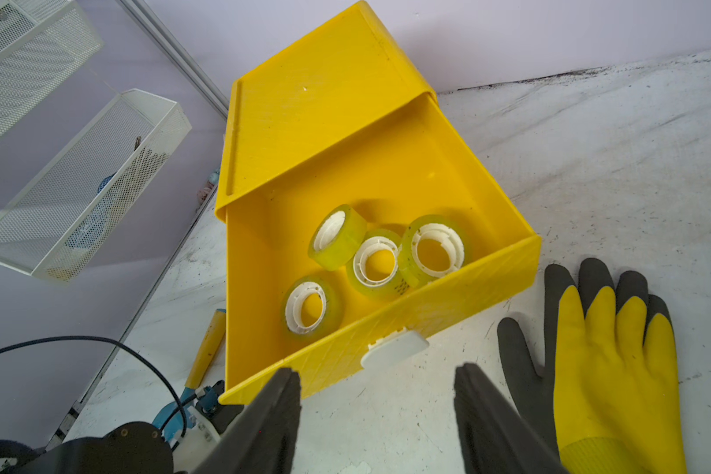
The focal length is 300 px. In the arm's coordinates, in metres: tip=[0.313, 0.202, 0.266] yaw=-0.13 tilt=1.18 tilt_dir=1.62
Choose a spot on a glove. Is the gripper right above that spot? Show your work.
Glove: pixel (601, 408)
Going straight down, the gripper lands at: (480, 441)
Offset right in the picture: about 0.099 m
Offset up in the picture: about 0.017 m
Picture right, in the arm's axes = (cos(yaw), sin(yaw)) = (cos(-0.13), sin(-0.13)) = (0.992, -0.130)
Picture up, in the arm's axes = (-sin(yaw), cos(yaw)) = (0.130, 0.992)
Move = offset right * picture right + offset up * picture up = 0.099 * (0.992, -0.130) + 0.017 * (0.130, 0.992) = (0.100, 0.004) m
Goal = tip + move = (0.313, 0.202) + (0.100, 0.004) = (0.413, 0.206) m
Distance to move = sqrt(0.100^2 + 0.004^2) = 0.100 m
Lined up (within 0.02 m)? 0.100 >= 0.02, so no
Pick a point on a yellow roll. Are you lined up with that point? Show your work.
Yellow roll: pixel (430, 227)
Going straight down, the gripper lands at: (480, 441)
Offset right in the picture: about 0.011 m, after correcting for the viewing angle (in raw pixels, the point is left of the landing spot)
Offset up in the picture: about 0.099 m
Picture right, in the arm's axes = (cos(yaw), sin(yaw)) = (cos(-0.13), sin(-0.13)) = (0.992, -0.130)
Picture up, in the arm's axes = (-sin(yaw), cos(yaw)) = (0.130, 0.992)
Move = offset right * picture right + offset up * picture up = 0.011 * (0.992, -0.130) + 0.099 * (0.130, 0.992) = (0.024, 0.097) m
Goal = tip + move = (0.313, 0.202) + (0.024, 0.097) = (0.337, 0.299) m
Distance to move = sqrt(0.024^2 + 0.097^2) = 0.100 m
Lined up (within 0.02 m)? 0.100 >= 0.02, so no
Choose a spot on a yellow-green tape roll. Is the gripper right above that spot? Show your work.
Yellow-green tape roll: pixel (339, 235)
Going straight down, the gripper lands at: (480, 441)
Offset right in the picture: about -0.053 m
Offset up in the picture: about 0.103 m
Picture right, in the arm's axes = (cos(yaw), sin(yaw)) = (cos(-0.13), sin(-0.13)) = (0.992, -0.130)
Picture up, in the arm's axes = (-sin(yaw), cos(yaw)) = (0.130, 0.992)
Move = offset right * picture right + offset up * picture up = -0.053 * (0.992, -0.130) + 0.103 * (0.130, 0.992) = (-0.039, 0.109) m
Goal = tip + move = (0.313, 0.202) + (-0.039, 0.109) = (0.274, 0.311) m
Distance to move = sqrt((-0.039)^2 + 0.109^2) = 0.116 m
Lined up (within 0.02 m)? 0.116 >= 0.02, so no
